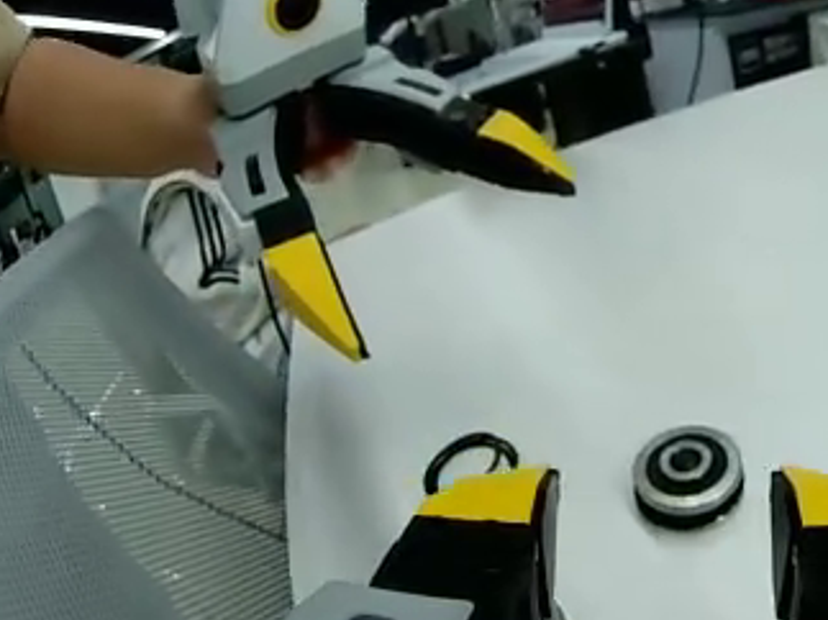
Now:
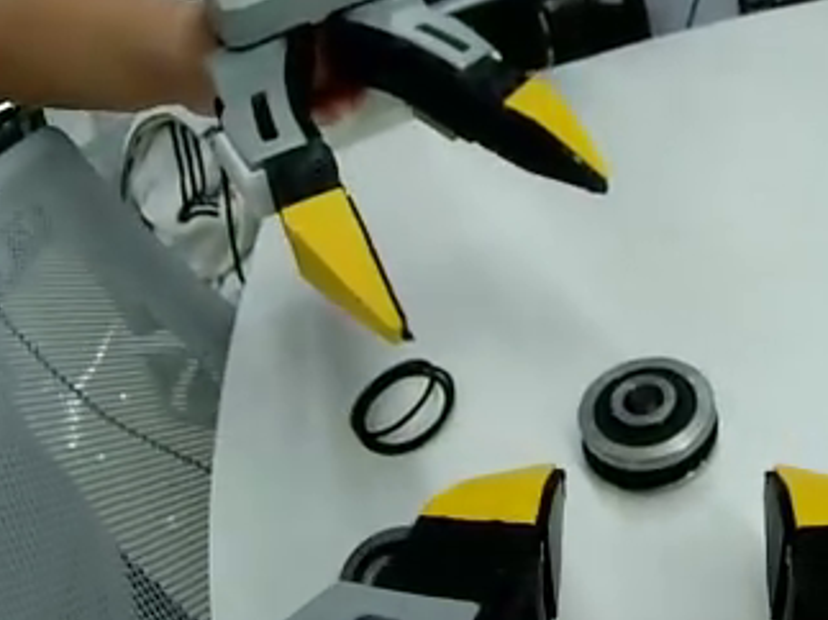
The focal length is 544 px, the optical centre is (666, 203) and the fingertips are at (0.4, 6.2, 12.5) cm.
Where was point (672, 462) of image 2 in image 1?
[707, 509]
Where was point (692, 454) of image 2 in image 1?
[723, 503]
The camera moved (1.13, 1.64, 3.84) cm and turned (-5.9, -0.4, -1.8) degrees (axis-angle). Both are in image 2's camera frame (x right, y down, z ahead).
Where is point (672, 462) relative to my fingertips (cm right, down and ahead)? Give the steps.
Match in image 1: (707, 509)
Lens distortion: too large to triangulate
Depth by eye ~ 14.0 cm
Right of the camera ~ 0.2 cm
Down from the camera ~ 7.3 cm
Offset = (right, down, depth) - fingertips = (0.2, 7.3, 14.0) - (0.4, 6.2, 12.5) = (-0.2, 1.1, 1.5) cm
Between the fingers? maybe
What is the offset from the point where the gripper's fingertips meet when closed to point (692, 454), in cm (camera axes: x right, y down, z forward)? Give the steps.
Match in image 1: (723, 503)
Lens distortion: too large to triangulate
Depth by eye ~ 14.2 cm
Right of the camera ~ 0.7 cm
Down from the camera ~ 7.1 cm
Offset = (right, down, depth) - fingertips = (0.7, 7.1, 14.2) - (0.4, 6.2, 12.5) = (0.3, 0.9, 1.7) cm
Between the fingers? no
